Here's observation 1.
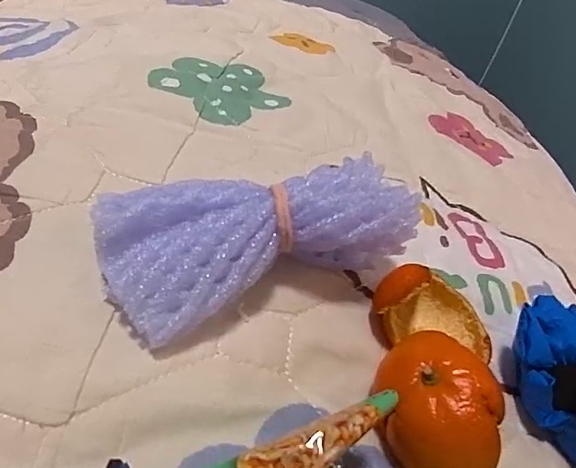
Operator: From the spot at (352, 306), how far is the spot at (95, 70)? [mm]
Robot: ~236 mm
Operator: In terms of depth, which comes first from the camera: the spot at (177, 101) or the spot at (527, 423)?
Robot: the spot at (527, 423)
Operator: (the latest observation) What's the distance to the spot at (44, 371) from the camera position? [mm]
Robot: ~129 mm
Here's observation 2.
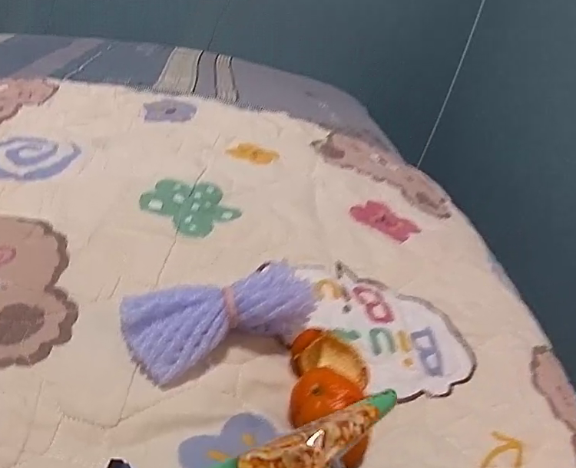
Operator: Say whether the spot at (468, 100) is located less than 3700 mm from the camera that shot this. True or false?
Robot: true
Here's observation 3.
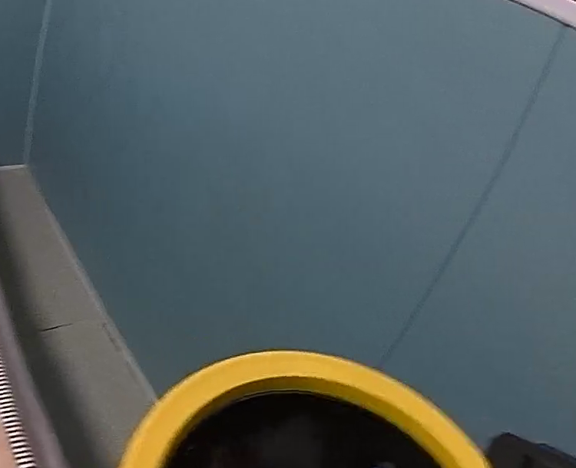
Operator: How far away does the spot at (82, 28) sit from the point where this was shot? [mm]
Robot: ~1065 mm
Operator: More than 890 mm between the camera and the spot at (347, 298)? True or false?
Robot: false
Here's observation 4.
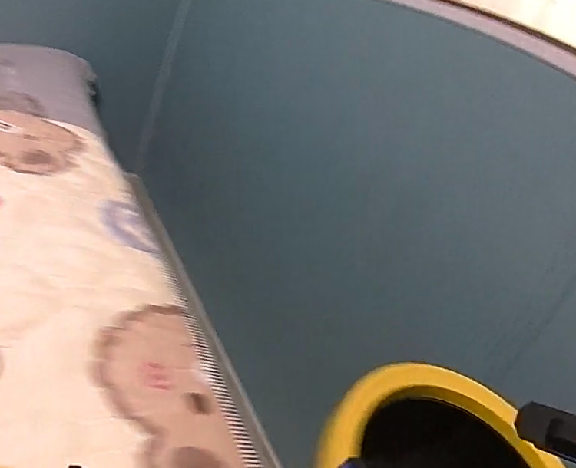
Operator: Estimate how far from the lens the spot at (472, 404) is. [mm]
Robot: ~384 mm
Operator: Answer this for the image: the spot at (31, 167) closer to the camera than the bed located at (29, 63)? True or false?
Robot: true
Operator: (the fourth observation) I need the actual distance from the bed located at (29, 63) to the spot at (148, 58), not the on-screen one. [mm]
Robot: ~528 mm
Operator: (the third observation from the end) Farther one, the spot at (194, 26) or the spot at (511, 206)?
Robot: the spot at (194, 26)
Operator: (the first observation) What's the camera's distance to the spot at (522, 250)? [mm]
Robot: ~282 mm
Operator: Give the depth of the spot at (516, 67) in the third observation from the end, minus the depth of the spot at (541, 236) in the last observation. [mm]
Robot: 780 mm
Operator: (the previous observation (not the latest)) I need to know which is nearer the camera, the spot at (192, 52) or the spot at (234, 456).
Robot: the spot at (234, 456)
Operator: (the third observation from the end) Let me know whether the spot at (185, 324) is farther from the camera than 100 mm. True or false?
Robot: true
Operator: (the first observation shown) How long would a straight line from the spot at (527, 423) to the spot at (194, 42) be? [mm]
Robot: ~361 mm
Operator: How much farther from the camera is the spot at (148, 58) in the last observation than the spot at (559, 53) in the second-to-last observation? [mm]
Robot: 1219 mm
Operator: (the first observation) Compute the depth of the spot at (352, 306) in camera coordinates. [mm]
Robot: ~196 mm
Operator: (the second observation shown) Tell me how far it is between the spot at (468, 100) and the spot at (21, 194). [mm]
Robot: ~1513 mm
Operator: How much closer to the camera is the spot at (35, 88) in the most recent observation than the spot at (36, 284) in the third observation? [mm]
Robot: 185 mm
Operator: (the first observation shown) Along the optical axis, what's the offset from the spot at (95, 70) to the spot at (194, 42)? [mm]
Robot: ~79 mm
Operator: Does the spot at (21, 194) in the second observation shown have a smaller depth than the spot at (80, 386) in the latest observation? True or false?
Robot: false
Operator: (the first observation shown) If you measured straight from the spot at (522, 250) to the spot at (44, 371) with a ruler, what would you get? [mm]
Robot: ~278 mm
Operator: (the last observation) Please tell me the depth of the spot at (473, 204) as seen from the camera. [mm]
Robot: ~581 mm
